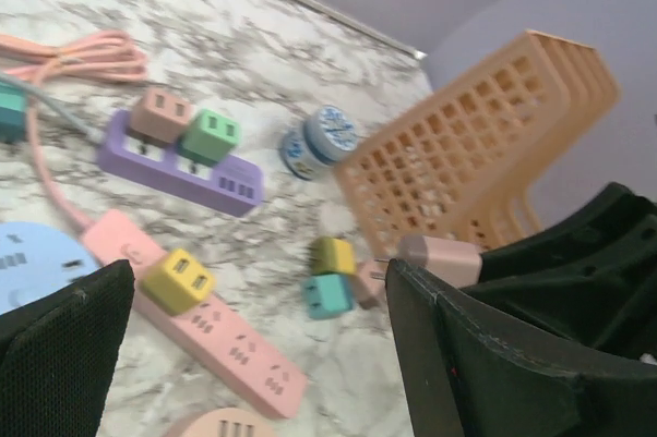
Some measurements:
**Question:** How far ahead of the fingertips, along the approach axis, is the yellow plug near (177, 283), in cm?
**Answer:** Close to 9.3 centimetres.

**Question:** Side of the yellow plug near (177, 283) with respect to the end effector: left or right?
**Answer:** Left!

